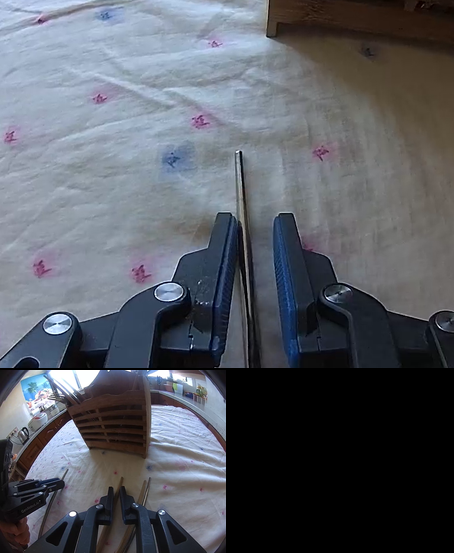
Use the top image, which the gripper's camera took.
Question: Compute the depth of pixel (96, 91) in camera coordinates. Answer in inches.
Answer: 6.0

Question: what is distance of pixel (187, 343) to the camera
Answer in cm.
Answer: 7.3

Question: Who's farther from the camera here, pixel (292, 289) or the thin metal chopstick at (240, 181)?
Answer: thin metal chopstick at (240, 181)

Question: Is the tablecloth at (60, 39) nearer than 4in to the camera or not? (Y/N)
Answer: N

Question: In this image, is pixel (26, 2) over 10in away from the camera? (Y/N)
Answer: N

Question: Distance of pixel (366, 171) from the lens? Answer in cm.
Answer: 13.8

